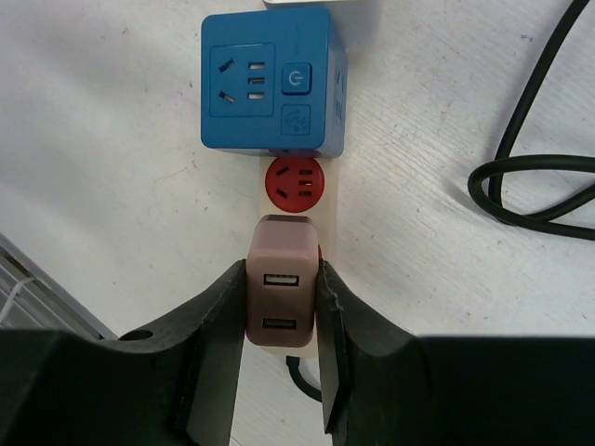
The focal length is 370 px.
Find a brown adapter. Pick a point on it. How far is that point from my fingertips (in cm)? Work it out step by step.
Where the fingertips would meet: pixel (282, 269), depth ≈ 14.9 cm
Brown adapter: pixel (282, 262), depth ≈ 12.8 cm
Forward = object depth - fingertip depth = 12.8 - 14.9 = -2.1 cm
Right of the fingertips ≈ 0.1 cm
Down from the fingertips ≈ -0.5 cm
Distance = √(forward² + right² + down²) = √((-2.1)² + 0.1² + (-0.5)²) = 2.2 cm
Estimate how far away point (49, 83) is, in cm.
28.8
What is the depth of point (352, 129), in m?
0.240
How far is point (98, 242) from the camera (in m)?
0.293
